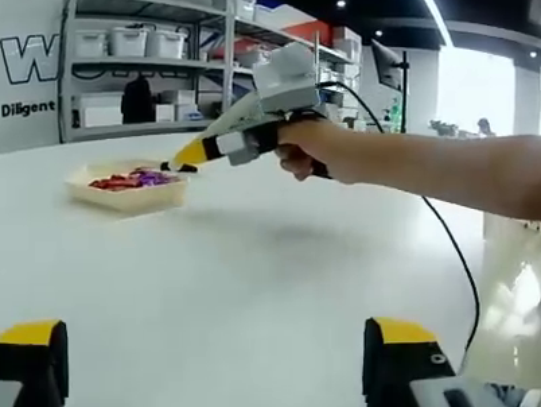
Can you tell how much farther the camera is from point (320, 132) than from point (308, 356)? Tell me briefly. Answer: Around 12.0 centimetres, I think.
Depth check: is point (385, 26) in front of point (62, 7) from the camera's point of view? Answer: No.
When you look at this picture and think about how far things are from the camera, which would you say is nearer, point (112, 202) or point (174, 378)? Tell me briefly. Answer: It's point (174, 378).
Estimate the distance that separates point (174, 378) and point (15, 109). Tell me briefly. Answer: It comes to 269.7 centimetres.
